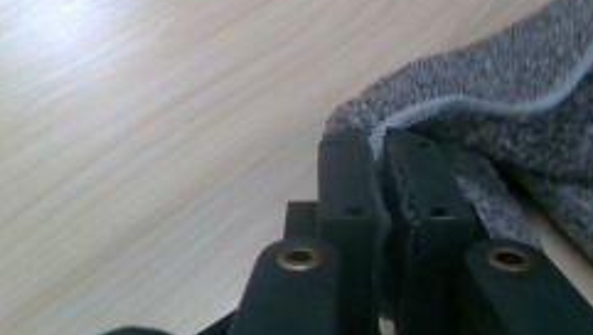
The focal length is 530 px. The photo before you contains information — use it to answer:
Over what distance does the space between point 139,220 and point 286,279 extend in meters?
0.197

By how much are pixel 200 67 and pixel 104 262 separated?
0.127 m

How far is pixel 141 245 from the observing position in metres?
0.245

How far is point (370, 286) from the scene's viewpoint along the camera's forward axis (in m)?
0.082

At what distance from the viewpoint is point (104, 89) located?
0.297 metres

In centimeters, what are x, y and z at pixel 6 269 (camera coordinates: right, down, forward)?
(-12.4, 4.3, 23.4)

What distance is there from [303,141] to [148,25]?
12.8 cm

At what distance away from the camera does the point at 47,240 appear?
244 mm

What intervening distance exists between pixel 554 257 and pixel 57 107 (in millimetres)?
266

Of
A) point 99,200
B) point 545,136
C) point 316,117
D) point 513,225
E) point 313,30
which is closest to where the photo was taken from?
point 545,136

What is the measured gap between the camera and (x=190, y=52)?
1.050 ft

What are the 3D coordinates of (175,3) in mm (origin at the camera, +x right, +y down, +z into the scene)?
(-78, -107, 345)

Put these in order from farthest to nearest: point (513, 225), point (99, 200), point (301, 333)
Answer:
point (99, 200), point (513, 225), point (301, 333)

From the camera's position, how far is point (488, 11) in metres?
0.369

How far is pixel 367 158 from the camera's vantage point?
0.100 metres

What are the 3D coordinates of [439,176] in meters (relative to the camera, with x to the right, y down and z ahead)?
(0.024, 0.001, 0.090)

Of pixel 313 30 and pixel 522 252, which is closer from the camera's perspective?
pixel 522 252

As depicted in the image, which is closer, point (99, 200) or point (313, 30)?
point (99, 200)

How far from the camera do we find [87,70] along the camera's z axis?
0.998ft

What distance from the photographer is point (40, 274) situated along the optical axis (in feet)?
0.768

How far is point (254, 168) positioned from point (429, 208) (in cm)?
19.9

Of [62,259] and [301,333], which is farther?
[62,259]
